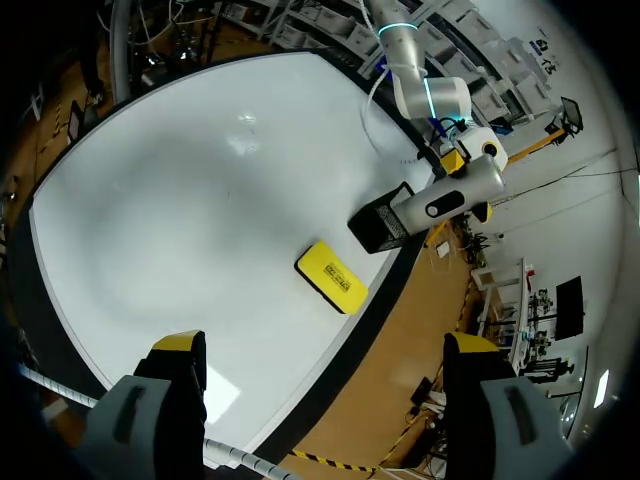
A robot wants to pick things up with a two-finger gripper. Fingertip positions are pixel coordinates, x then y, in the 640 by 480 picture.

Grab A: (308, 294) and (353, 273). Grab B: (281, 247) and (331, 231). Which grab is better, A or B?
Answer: A

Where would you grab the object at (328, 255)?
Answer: [[312, 304], [347, 262]]

